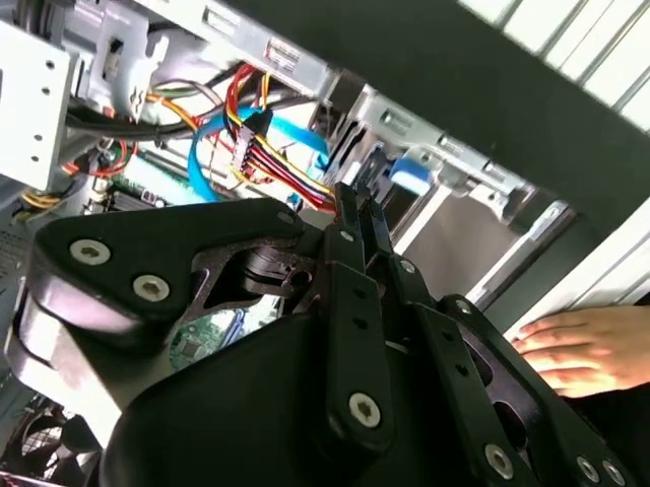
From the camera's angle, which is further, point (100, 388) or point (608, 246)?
point (608, 246)

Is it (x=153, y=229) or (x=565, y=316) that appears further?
(x=565, y=316)

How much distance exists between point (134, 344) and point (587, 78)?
14.17 inches

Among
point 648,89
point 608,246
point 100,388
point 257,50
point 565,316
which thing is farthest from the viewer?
point 565,316

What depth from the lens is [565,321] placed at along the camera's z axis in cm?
40.8

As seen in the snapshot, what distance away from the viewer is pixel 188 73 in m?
0.296

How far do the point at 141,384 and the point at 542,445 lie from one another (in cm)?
8.3

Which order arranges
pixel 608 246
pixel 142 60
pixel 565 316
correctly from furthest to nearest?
pixel 565 316 > pixel 608 246 > pixel 142 60

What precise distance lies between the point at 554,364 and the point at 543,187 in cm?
31.5

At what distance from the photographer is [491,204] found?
0.182 meters

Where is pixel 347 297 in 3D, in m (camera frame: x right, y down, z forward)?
(0.005, 0.013, 0.090)

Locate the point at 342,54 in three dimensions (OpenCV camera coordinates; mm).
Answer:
(6, -62, 133)

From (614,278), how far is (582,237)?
0.296 metres

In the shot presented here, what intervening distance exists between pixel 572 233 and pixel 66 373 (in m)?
0.182

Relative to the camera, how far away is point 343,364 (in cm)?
7.0

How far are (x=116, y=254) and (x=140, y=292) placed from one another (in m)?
0.010

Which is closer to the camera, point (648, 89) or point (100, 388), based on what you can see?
point (100, 388)

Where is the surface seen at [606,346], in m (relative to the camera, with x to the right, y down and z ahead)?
(0.276, 0.102, 0.387)

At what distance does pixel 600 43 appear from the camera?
0.290m

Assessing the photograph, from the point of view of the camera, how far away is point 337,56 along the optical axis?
134 millimetres

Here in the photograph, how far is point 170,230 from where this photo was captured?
86 mm

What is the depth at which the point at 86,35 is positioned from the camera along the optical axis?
0.274 m

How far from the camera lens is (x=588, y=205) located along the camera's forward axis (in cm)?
16.2
